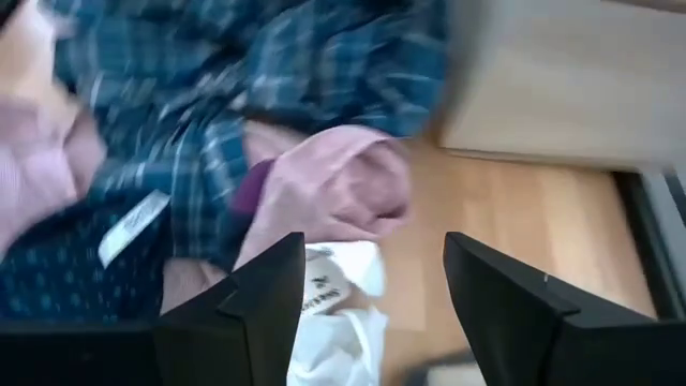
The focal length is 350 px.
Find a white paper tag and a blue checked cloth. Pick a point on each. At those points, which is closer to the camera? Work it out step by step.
White paper tag: at (146, 210), depth ≈ 21.9 cm
Blue checked cloth: at (179, 65), depth ≈ 31.2 cm
Comparison: 21.9 < 31.2
Answer: white paper tag
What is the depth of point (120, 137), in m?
0.303
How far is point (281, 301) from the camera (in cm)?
7.7
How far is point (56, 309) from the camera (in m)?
0.213
